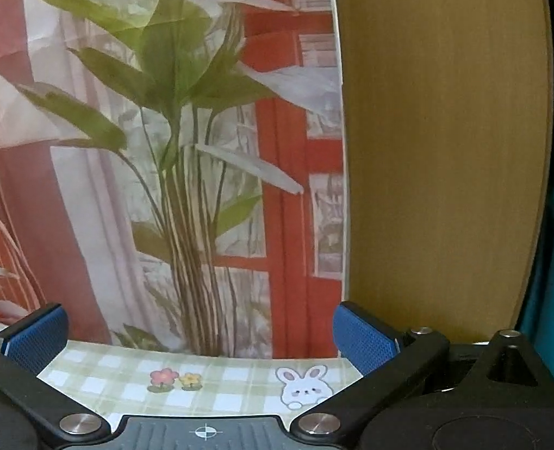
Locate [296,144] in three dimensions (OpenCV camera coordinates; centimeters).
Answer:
(2.5, -10.0, 50.9)

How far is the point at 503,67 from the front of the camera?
456mm

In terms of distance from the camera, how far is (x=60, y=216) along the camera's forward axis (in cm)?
54.9

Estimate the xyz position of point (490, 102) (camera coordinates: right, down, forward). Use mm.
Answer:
(295, -156, 479)

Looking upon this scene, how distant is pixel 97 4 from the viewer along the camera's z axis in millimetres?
420

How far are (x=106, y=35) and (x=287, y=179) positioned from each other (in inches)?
11.76

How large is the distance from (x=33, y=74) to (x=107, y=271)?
0.32 meters

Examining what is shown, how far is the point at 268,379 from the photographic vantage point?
1.865 feet

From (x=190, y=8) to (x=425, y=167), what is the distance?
0.37 metres

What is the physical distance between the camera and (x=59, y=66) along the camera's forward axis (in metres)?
0.45

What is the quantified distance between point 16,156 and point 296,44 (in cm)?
42.3

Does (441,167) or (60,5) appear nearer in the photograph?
(60,5)

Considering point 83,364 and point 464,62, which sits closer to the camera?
point 464,62

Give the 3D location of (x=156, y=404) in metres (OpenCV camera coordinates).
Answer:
(-0.156, 0.251, 0.507)

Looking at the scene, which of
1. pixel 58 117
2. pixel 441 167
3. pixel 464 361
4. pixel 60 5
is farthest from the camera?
pixel 441 167

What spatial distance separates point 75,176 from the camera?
20.47 inches

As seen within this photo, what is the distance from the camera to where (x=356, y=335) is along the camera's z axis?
0.372 ft

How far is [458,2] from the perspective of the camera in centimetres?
42.8

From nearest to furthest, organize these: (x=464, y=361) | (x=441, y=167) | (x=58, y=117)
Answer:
(x=464, y=361), (x=58, y=117), (x=441, y=167)

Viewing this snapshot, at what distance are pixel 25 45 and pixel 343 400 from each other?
1.863 ft

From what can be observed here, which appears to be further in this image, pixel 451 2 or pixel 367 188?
pixel 367 188

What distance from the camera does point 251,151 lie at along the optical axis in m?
0.51

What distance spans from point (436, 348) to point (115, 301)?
63.0cm
